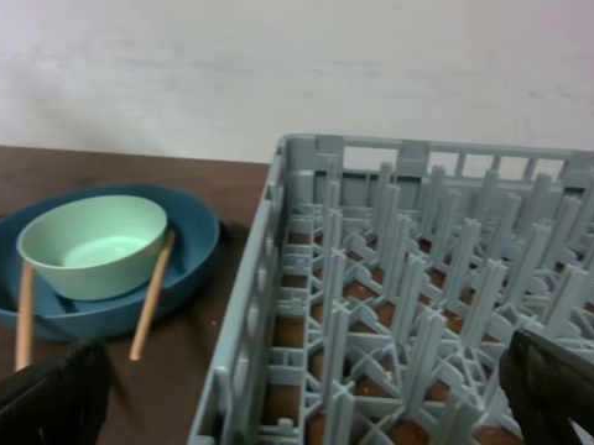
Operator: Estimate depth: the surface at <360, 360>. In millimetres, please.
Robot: Looks like 281 millimetres.
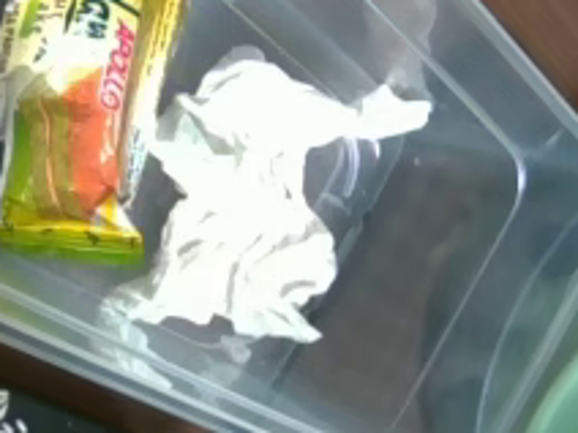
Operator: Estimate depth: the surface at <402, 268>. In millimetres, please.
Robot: Looks like 365 millimetres.
